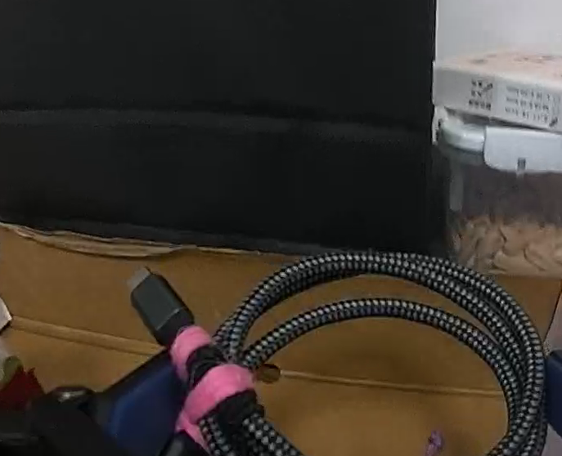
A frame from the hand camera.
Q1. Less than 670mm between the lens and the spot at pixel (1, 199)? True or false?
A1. true

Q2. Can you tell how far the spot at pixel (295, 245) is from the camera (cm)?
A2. Roughly 28.7cm from the viewpoint.

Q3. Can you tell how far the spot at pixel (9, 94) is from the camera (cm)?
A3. 30.7cm or so.

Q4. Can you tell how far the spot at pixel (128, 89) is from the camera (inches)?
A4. I'd estimate 11.3in.

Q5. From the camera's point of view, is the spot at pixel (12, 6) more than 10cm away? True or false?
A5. true

